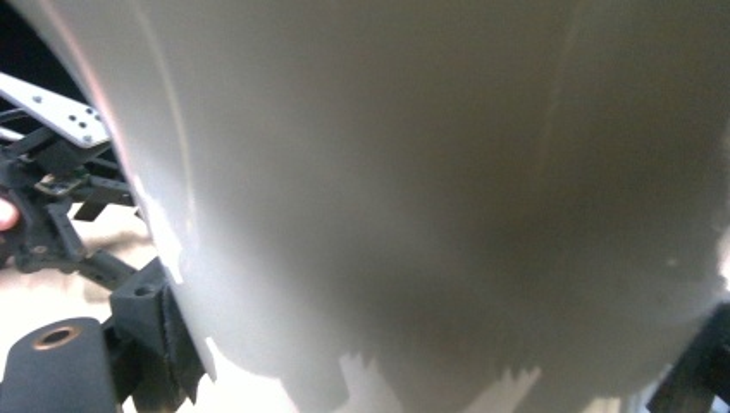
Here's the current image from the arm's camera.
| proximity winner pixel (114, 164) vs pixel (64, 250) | pixel (64, 250) |
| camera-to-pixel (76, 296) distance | 28.2 cm |
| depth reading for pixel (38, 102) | 25.2 cm |
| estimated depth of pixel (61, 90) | 27.5 cm |
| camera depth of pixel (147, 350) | 6.6 cm |
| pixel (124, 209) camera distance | 36.8 cm |
